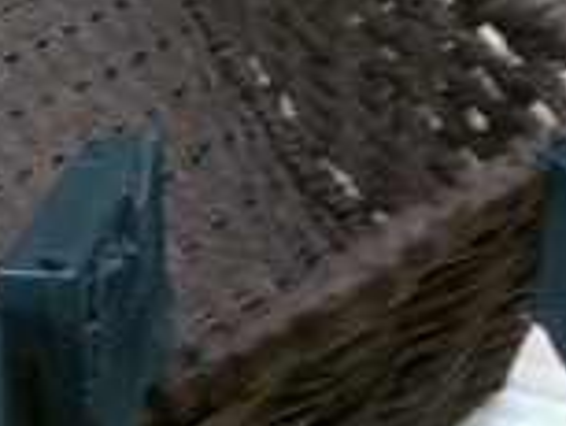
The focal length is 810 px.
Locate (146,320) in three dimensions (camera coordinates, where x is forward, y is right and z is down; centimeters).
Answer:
(9.4, -1.6, 1.2)

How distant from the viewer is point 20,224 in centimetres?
23.5

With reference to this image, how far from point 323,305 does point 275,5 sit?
0.15m

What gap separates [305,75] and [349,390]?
113 millimetres

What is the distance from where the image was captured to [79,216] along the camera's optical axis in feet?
0.28

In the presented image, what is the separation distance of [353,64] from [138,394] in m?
0.14

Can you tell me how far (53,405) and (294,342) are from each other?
0.107 ft

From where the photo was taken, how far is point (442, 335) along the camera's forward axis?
15.6cm

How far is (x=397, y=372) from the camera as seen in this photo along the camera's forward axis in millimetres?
156

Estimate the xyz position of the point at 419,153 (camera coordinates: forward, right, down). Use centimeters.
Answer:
(20.1, 3.4, -1.5)

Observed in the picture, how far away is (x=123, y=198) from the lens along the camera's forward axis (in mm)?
89

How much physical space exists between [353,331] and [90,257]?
0.05 metres

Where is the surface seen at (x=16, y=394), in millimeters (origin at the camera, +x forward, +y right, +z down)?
(70, -23, 15)

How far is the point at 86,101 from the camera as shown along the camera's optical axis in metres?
0.26

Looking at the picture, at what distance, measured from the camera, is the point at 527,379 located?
0.22 metres

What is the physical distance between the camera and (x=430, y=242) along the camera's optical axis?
0.365 ft

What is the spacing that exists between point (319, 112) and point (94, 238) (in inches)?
6.39

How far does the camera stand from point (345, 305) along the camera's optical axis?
4.12 inches
